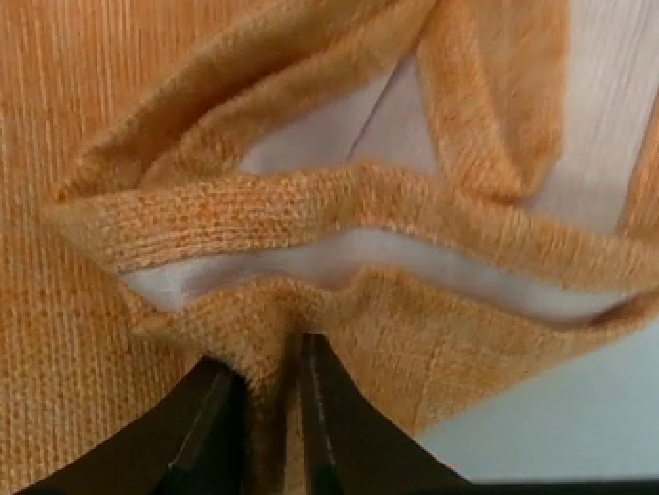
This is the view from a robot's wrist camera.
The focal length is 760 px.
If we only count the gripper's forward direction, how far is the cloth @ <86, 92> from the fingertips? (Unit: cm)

3.3 centimetres

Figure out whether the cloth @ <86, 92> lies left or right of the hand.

left

